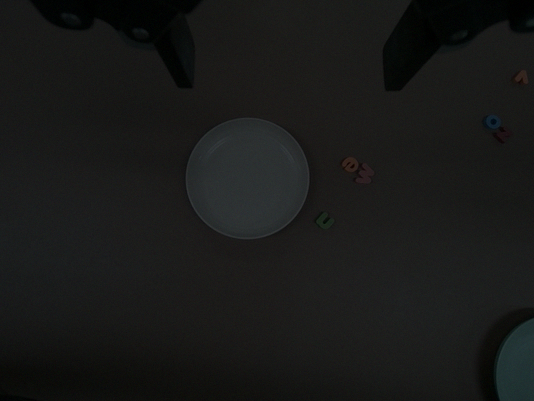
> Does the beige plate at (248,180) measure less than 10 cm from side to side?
no
